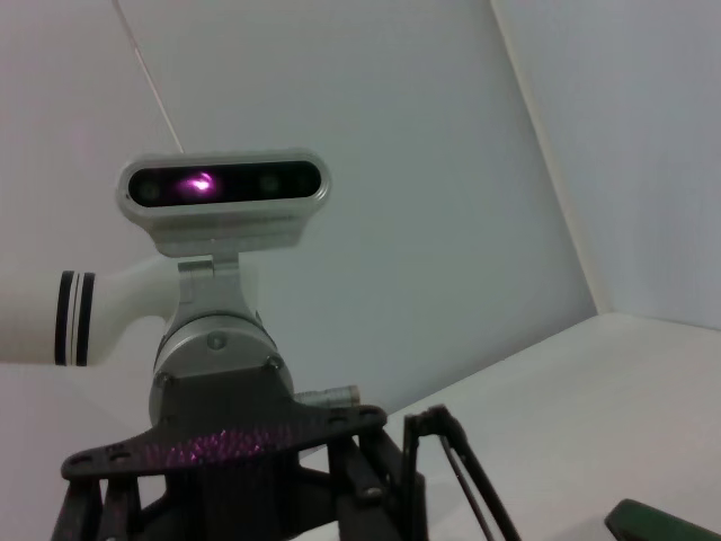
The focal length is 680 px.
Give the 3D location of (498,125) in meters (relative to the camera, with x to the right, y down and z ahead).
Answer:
(0.146, -0.164, 0.765)

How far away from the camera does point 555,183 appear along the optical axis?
0.79m

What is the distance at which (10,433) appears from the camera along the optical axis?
68.5 centimetres

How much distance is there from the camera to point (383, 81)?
0.73m

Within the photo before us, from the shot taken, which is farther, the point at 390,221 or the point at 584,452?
the point at 390,221

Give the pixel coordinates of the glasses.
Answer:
(462, 462)

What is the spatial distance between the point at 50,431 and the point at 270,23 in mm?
467

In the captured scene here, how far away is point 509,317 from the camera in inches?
31.27

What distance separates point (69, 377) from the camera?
68.6 centimetres

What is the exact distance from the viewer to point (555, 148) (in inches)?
30.31

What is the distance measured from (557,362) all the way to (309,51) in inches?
16.12

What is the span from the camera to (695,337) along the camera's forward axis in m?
0.64

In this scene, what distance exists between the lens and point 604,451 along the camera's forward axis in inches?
19.87

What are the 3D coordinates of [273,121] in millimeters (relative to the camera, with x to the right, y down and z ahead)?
(-98, -156, 705)

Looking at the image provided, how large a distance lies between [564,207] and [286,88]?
0.34 m

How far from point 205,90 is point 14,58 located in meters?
0.17

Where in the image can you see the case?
(665,524)
